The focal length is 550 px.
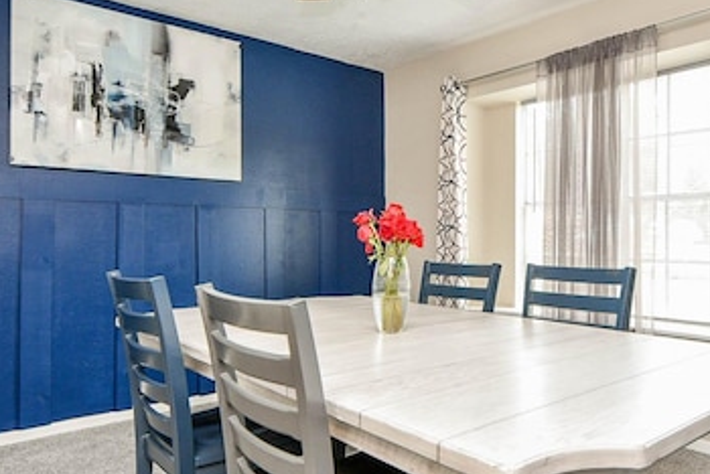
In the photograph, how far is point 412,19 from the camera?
11.9 feet

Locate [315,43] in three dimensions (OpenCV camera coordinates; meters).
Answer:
(-0.27, -1.46, 4.21)

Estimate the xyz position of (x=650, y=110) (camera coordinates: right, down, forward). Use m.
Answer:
(1.65, -0.71, 2.87)

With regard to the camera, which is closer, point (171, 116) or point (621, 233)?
point (621, 233)

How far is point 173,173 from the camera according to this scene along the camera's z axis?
3.84 metres

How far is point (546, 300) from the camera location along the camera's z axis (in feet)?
7.46

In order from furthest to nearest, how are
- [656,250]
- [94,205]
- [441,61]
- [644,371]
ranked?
[441,61], [94,205], [656,250], [644,371]

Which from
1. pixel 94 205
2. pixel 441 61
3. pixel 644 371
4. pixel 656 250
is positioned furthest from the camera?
pixel 441 61

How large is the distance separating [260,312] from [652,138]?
2.63 meters

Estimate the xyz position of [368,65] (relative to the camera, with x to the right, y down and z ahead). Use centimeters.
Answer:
(14, -147, 472)

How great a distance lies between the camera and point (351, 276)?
4.70 m

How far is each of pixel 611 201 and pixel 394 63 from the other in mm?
2361

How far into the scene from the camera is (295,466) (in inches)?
45.4

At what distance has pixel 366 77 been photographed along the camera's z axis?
4.78 m

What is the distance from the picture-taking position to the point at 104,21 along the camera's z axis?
140 inches

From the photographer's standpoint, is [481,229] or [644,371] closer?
[644,371]

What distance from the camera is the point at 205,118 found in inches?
155

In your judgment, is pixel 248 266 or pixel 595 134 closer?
pixel 595 134

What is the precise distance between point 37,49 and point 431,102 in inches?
102

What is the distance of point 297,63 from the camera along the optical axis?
4.39m

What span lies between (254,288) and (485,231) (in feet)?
5.96

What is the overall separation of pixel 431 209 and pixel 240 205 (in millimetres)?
1450

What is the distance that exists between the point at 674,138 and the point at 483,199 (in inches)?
60.6
